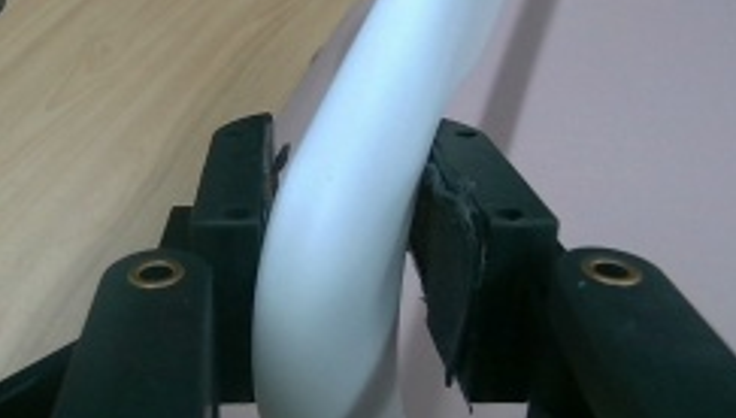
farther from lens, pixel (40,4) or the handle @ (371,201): Pixel (40,4).
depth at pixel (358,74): 9 centimetres.
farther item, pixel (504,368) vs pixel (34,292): Pixel (34,292).
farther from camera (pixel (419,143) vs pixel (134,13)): Pixel (134,13).
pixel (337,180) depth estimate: 9 centimetres.
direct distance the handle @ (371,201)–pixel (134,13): 40 centimetres.
